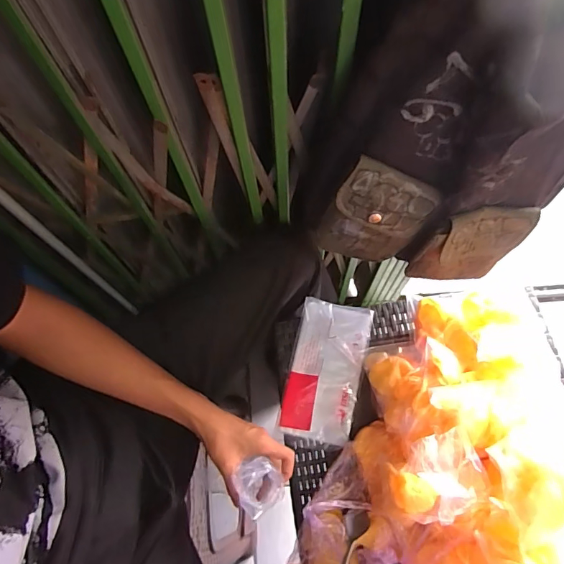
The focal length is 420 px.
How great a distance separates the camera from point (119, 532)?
43.9 centimetres

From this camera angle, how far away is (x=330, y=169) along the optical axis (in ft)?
1.81

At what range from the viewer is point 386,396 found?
0.58 metres

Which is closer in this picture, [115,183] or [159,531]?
[159,531]

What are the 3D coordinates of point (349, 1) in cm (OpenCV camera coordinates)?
(5.7, -23.6, 35.8)

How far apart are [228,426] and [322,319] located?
221 mm

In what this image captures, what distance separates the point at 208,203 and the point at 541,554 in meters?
0.59

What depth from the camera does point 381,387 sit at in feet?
1.94

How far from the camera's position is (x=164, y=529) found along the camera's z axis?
1.601 ft

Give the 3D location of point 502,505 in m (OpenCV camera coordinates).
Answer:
(0.242, 0.245, 0.444)

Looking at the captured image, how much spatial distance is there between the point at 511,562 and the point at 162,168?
0.60 metres

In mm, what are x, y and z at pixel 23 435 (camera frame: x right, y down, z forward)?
(-225, 134, 376)

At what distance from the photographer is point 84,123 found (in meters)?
0.49

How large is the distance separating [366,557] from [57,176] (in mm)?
637

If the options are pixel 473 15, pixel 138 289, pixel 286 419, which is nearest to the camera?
pixel 473 15

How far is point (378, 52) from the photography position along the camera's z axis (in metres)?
0.37

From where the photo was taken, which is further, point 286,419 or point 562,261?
point 562,261

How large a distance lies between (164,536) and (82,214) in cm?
46.6

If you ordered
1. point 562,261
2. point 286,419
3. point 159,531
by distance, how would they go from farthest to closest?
point 562,261 → point 286,419 → point 159,531

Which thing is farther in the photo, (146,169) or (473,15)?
(146,169)

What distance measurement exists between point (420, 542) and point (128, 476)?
35.6 cm

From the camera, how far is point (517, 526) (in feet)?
1.41

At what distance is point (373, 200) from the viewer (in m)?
0.47
